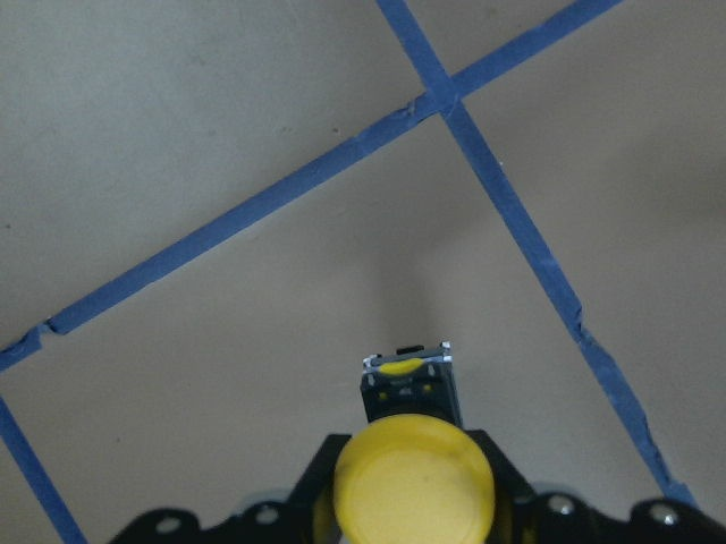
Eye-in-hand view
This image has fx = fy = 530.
**Question:** From where this photo was taken, how far away is the spot at pixel [499, 78] (m)?
**Answer:** ~0.217 meters

**Question:** Checking: how far is the spot at pixel [393, 188] from my camera right now (m)?
**Answer:** ~0.223 meters

**Question:** In three-dimensional space, how far apart are the spot at pixel [144, 24] and the spot at pixel [216, 491] (m)?
**Answer:** ~0.209 meters

**Question:** Depth of the spot at pixel [66, 338] from the viewer (m)?
**Answer:** ~0.239 meters

